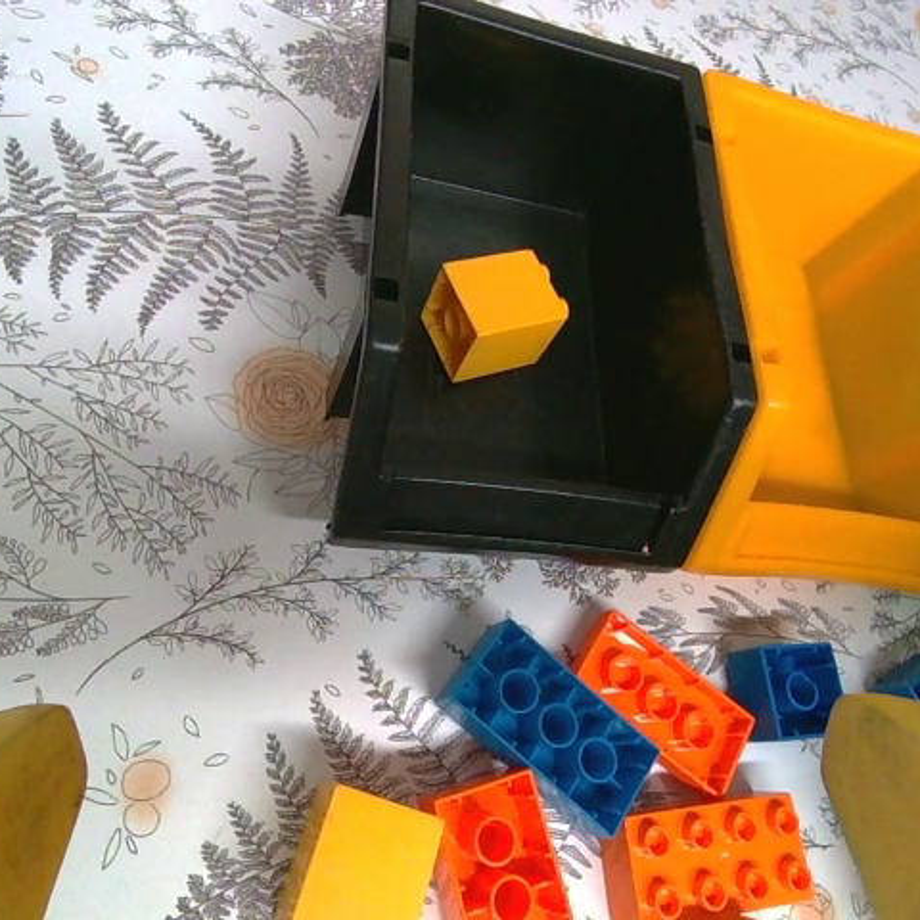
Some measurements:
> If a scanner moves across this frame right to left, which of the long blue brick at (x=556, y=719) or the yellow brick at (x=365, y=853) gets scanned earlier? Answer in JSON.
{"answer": "the long blue brick"}
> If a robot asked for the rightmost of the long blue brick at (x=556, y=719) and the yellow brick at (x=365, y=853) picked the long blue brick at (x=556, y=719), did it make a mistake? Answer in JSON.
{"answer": "no"}
